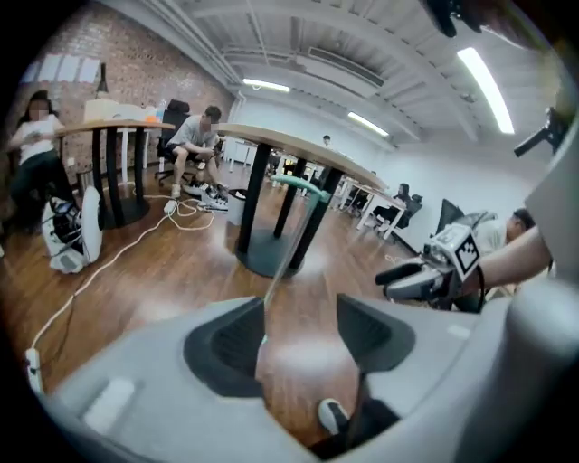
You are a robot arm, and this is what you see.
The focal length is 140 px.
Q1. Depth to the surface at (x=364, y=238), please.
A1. Approx. 2.04 m.

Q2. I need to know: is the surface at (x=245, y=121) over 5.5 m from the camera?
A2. No.

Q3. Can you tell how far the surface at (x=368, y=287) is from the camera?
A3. Approx. 1.03 m.

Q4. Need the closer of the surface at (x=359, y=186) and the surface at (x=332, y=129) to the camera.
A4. The surface at (x=359, y=186).

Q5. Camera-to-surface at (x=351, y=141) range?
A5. Approx. 3.90 m.

